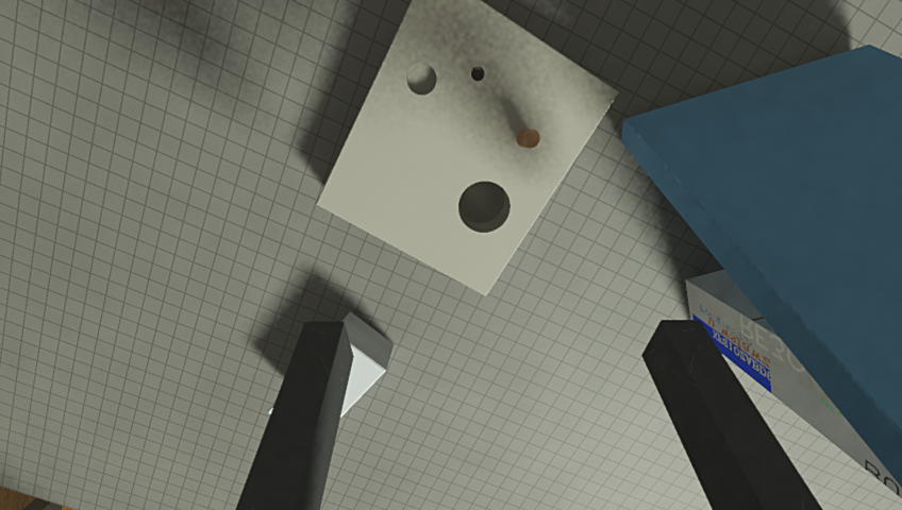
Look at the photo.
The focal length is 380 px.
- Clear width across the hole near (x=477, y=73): 0.6 centimeters
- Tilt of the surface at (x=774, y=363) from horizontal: 90 deg
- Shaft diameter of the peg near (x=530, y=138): 0.7 centimeters
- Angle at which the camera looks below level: 73 deg
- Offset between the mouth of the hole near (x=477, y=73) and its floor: 0.9 centimeters
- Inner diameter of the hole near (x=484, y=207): 2.4 centimeters
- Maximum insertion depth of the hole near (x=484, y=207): 2.2 centimeters
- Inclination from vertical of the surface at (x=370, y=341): 0 deg
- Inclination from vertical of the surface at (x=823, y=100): 32 deg
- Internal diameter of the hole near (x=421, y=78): 1.3 centimeters
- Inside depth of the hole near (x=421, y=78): 0.5 centimeters
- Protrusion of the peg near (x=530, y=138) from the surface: 1.4 centimeters
